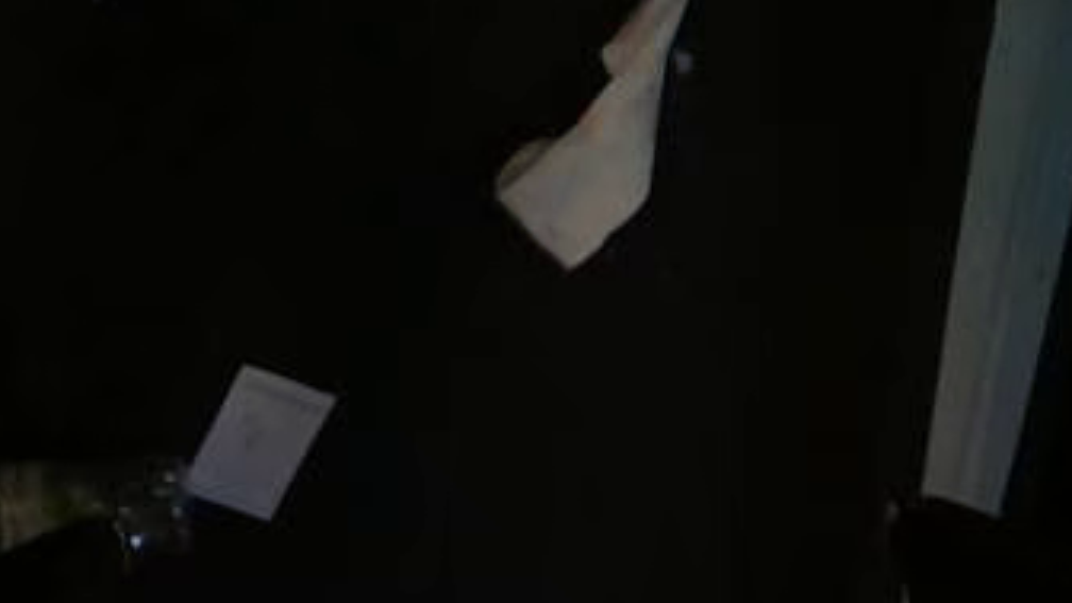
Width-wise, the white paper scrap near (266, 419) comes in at five centimetres.
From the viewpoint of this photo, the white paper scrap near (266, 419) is sixty-six centimetres away.
